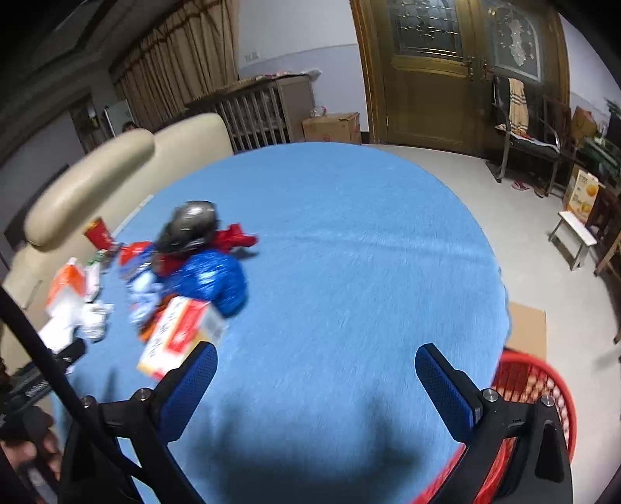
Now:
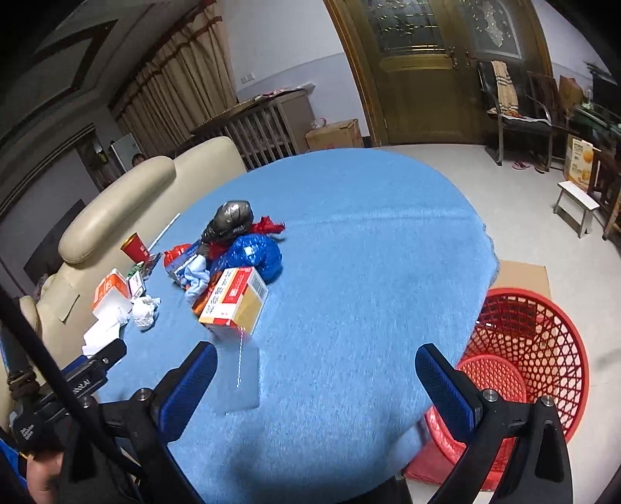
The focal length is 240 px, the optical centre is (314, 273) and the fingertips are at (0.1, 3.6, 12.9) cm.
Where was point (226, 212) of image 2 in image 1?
[184, 217]
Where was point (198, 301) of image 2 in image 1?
[144, 329]
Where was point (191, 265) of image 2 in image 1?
[136, 284]
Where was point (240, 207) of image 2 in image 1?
[202, 212]
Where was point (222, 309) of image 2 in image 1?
[164, 360]
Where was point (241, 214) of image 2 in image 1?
[202, 221]
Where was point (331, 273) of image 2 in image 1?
[309, 316]
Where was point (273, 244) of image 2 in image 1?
[238, 267]
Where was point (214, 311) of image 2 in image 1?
[155, 358]
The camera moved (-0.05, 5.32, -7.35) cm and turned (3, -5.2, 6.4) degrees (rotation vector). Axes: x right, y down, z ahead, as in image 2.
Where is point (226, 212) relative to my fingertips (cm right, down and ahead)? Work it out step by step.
Match in image 1: (184, 217)
Lens distortion: significant, but it mostly cancels in the depth
With the camera's turn undone = (184, 217) rotated by (-3, 5.2, -6.4) degrees = (208, 245)
Parallax in y = 245 - 212 = 33 px
Pixels from centre = 245 - 273 = -28 px
Depth = (focal length * move down - pixels from centre * move ahead) / parallax = (240 * 5.32 - (-28) * (-7.35)) / 33 = (1276.8 - 205.8) / 33 = 1071 / 33 = 32.5 cm
Right of the camera: about -12.7 cm
Down from the camera: about -8.9 cm
Offset = (right, down, depth) - fingertips = (-12.7, -8.9, 32.5) - (0.1, 3.6, 12.9) = (-12.8, -12.5, 19.6) cm
Between the fingers? no
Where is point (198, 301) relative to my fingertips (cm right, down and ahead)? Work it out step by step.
Match in image 1: (144, 329)
Lens distortion: too large to triangulate
Estimated depth: about 31.2 cm
Right of the camera: about -16.5 cm
Down from the camera: about 4.0 cm
Offset = (right, down, depth) - fingertips = (-16.5, 4.0, 31.2) - (0.1, 3.6, 12.9) = (-16.6, 0.4, 18.3) cm
Between the fingers? no
